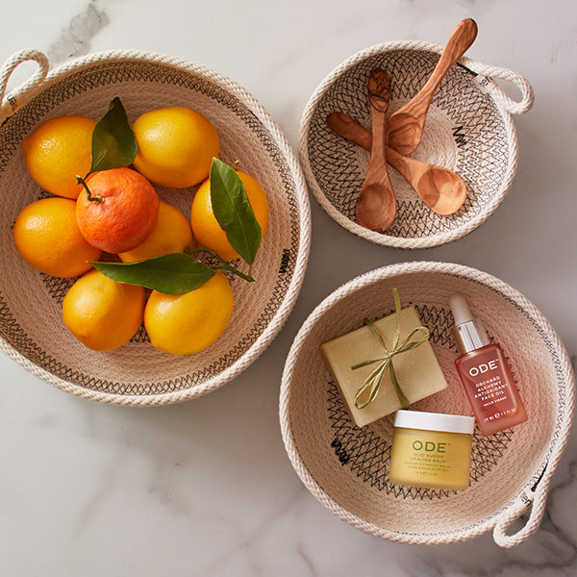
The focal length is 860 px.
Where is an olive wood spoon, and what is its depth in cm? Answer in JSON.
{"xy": [376, 171], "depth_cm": 60.3}
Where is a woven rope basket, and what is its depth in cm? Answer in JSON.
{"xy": [366, 449], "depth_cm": 61.9}
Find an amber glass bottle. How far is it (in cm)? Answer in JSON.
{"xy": [485, 374], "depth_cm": 58.2}
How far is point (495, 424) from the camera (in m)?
0.586
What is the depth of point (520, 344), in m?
0.608
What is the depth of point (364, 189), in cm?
60.8
